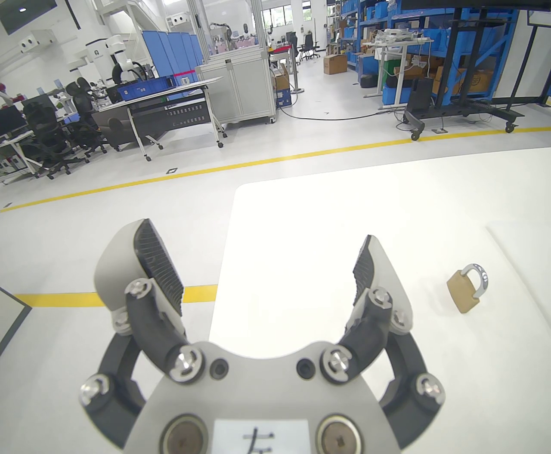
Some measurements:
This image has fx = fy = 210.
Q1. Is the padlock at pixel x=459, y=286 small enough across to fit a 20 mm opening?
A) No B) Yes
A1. A

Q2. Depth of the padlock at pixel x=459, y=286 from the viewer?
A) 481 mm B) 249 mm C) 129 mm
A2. B

